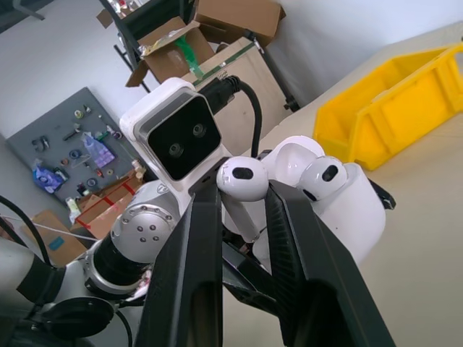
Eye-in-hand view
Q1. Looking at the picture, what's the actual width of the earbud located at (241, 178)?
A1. 0.018 metres

